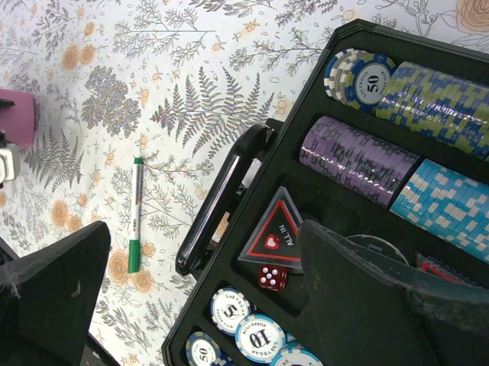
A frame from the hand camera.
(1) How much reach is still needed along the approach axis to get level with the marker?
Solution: 14.5 centimetres.
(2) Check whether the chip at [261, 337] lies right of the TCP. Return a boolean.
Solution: True
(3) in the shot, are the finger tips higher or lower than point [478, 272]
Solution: Higher.
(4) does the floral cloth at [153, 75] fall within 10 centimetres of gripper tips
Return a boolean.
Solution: False
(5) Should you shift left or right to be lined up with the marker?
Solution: Left.
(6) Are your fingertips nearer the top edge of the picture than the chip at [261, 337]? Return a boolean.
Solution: True.
